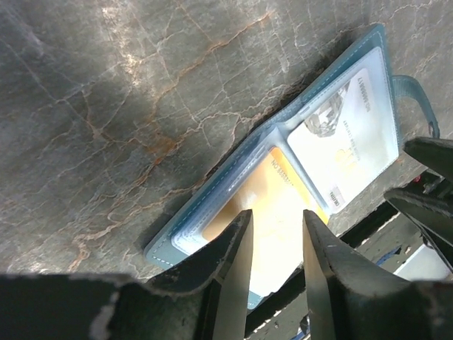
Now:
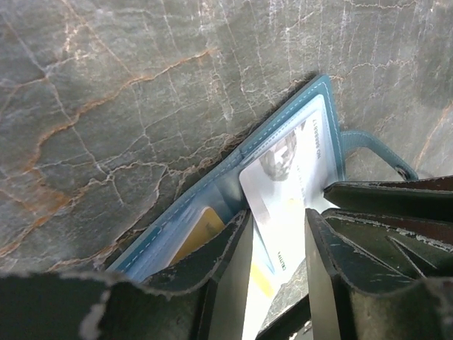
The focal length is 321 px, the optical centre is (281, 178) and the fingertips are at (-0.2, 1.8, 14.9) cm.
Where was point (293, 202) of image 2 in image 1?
[342, 152]
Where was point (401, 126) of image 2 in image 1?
[444, 64]
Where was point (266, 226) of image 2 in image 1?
[315, 173]
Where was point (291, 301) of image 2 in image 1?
[340, 230]
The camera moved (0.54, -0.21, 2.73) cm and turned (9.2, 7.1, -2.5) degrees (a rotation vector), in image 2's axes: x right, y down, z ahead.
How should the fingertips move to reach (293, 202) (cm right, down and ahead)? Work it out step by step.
Same point in image 1: (342, 152)
Lens distortion: small
Without the rotation = (342, 152) rotated by (-9.2, -7.1, 2.5) degrees = (301, 205)
Disparity in x = 301 - 293 = 8 px, too small to triangulate
Depth by eye: about 16.5 cm
Right of the camera = (x - centre x) * depth / focal length = (293 - 281) * 16.5 / 321 = 0.6 cm
Down from the camera = (y - centre y) * depth / focal length = (202 - 178) * 16.5 / 321 = 1.2 cm
From the fingertips = (right, down, depth) - fingertips = (0.6, 1.2, 16.5) - (-0.2, 1.8, 14.9) = (0.8, -0.6, 1.6) cm
Between the fingers? maybe
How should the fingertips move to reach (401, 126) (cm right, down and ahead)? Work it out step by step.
Same point in image 1: (444, 64)
Lens distortion: small
Without the rotation = (444, 64) rotated by (-9.2, -7.1, 2.5) degrees = (395, 129)
Disparity in x = 395 - 401 = -6 px, too small to triangulate
Depth by eye: about 24.7 cm
Right of the camera = (x - centre x) * depth / focal length = (401 - 281) * 24.7 / 321 = 9.2 cm
Down from the camera = (y - centre y) * depth / focal length = (126 - 178) * 24.7 / 321 = -4.0 cm
From the fingertips = (right, down, depth) - fingertips = (9.2, -4.0, 24.7) - (-0.2, 1.8, 14.9) = (9.4, -5.8, 9.8) cm
Between the fingers? no
